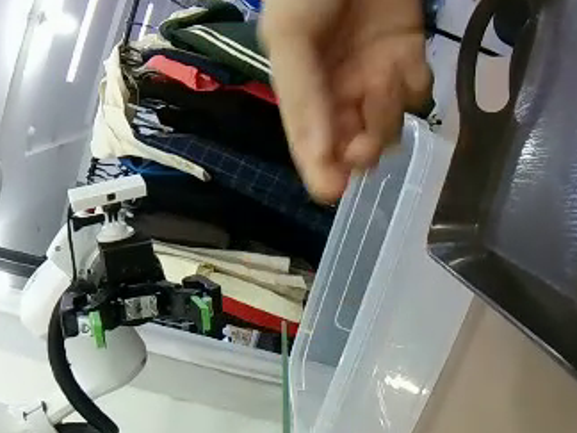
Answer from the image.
Prompt: Is the spot at (107, 223) less than 12 inches away from where the picture was taken? Write 1 for yes and 0 for no.
Response: 0

Prompt: Estimate depth: the spot at (6, 428). Report lengths in inches. Just the number.
Response: 28.6

Prompt: What is the true 3D distance from the spot at (419, 335) to the spot at (107, 223)? Report lengths in inches. Just the number.
Response: 12.8

Prompt: Estimate the true distance between the spot at (59, 88) and the spot at (501, 375). Report lengths in inches. Just the number.
Response: 199.7

Prompt: Checking: how far is the spot at (501, 375) from my camera right now? Report lengths in inches. Just the number.
Response: 18.3

Prompt: depth from camera for the spot at (289, 253)
Report lengths in inches. Just the number.
Response: 75.6

Prompt: Please report the distance between the lens and the spot at (45, 171). Report lengths in inches. Just the number.
Response: 203.2

